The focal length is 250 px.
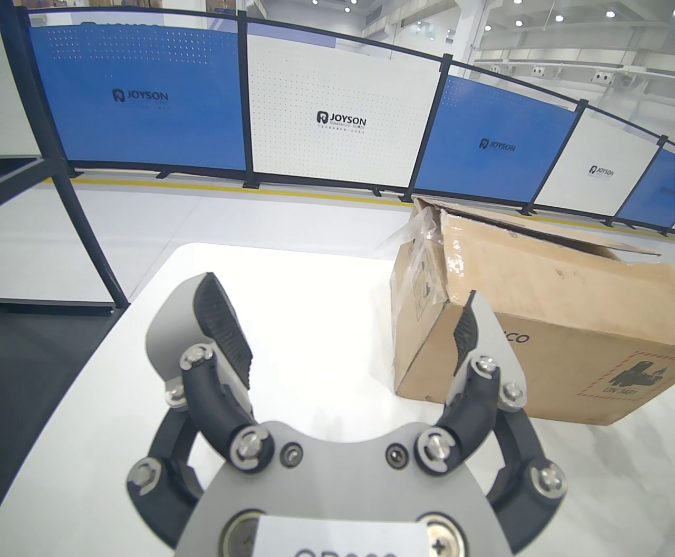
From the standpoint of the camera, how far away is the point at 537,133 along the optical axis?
7.008 feet

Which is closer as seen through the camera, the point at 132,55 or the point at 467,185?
the point at 132,55

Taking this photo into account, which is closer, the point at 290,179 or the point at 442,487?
the point at 442,487

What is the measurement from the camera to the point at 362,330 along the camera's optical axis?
37.7cm

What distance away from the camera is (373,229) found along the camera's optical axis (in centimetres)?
188.1

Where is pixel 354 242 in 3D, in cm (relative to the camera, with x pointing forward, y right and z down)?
(170.0, 7.4, -24.1)

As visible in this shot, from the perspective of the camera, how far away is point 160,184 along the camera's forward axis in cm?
194.7

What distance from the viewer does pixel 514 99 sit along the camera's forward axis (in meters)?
1.952

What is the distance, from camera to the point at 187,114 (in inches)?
69.14

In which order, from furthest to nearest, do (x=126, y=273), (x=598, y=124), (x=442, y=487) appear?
1. (x=598, y=124)
2. (x=126, y=273)
3. (x=442, y=487)

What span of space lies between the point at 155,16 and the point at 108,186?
47.01 inches

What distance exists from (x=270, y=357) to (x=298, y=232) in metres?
1.452

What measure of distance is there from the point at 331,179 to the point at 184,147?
1.179m

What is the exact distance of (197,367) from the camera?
73mm

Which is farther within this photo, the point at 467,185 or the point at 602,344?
the point at 467,185

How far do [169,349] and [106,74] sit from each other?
2.537 meters

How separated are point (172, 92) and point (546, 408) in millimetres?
2467

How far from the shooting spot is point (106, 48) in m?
1.439

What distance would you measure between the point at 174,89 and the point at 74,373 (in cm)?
203.4

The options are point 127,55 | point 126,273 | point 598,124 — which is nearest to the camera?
point 126,273

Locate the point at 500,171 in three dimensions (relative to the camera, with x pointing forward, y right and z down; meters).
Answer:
(2.318, 1.472, -1.013)

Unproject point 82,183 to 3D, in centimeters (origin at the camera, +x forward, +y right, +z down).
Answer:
(178.2, -199.4, -72.5)

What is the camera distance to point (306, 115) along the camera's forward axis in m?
1.872
